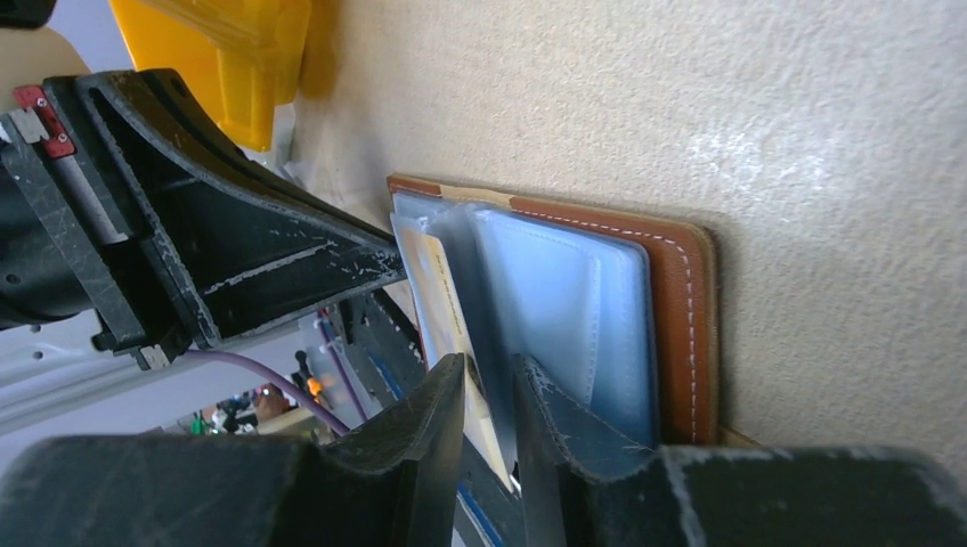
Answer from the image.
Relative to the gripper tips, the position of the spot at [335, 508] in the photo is lower.
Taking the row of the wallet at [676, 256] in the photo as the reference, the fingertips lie below it.
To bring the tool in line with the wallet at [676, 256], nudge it right.
